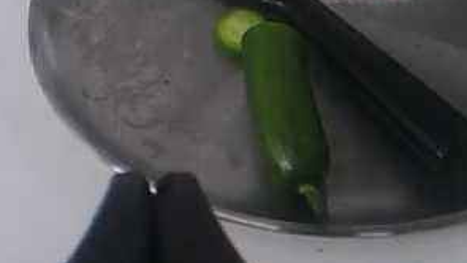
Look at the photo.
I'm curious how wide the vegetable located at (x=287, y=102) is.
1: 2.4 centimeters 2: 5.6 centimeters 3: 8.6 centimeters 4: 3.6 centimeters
1: 2.4 centimeters
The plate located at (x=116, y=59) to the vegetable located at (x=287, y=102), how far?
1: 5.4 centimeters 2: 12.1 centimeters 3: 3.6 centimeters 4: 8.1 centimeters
4: 8.1 centimeters
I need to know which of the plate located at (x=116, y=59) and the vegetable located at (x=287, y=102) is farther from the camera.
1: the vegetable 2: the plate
2: the plate
